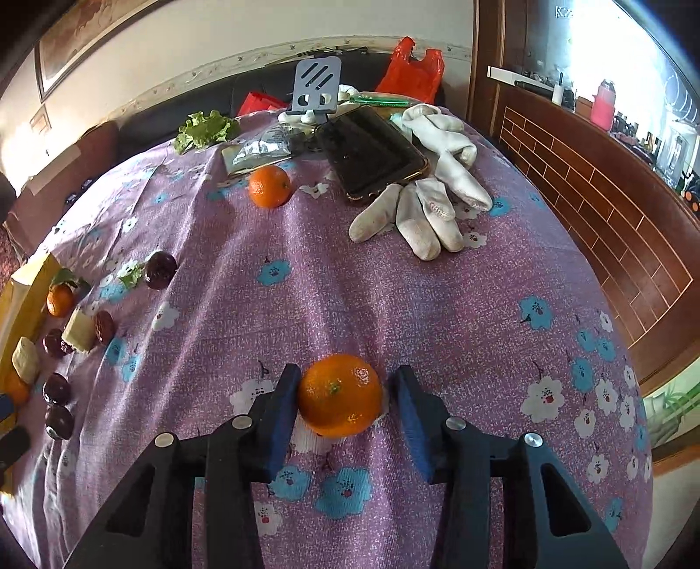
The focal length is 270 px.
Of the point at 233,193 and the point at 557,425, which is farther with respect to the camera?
the point at 233,193

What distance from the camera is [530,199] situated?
7.80 inches

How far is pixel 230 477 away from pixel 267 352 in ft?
0.28

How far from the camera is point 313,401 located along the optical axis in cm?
9.9

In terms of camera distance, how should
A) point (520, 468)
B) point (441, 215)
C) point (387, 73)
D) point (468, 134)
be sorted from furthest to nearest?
point (387, 73) > point (468, 134) > point (441, 215) > point (520, 468)

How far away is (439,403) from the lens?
0.286 feet

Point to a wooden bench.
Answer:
[613, 206]

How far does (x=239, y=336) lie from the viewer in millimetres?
143

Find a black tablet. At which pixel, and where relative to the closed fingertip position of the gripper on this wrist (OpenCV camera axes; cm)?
(372,151), offset (2.3, -17.6, 9.1)

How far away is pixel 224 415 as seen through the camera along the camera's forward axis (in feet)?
0.38

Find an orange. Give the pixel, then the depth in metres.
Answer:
(340, 395), 0.098 metres

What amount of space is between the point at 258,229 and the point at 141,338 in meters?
0.12

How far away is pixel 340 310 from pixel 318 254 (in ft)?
0.15

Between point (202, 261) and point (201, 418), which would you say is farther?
point (202, 261)

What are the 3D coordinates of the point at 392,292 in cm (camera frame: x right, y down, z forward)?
(2.6, -0.6, 15.4)

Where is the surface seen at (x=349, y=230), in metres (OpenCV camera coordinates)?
(0.002, -0.048, 0.176)

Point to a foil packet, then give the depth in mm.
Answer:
(258,153), 257 mm

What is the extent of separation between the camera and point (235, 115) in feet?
3.33

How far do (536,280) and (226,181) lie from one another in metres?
0.31

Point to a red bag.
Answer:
(411,66)

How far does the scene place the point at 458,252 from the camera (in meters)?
0.17

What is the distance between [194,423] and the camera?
0.11 metres
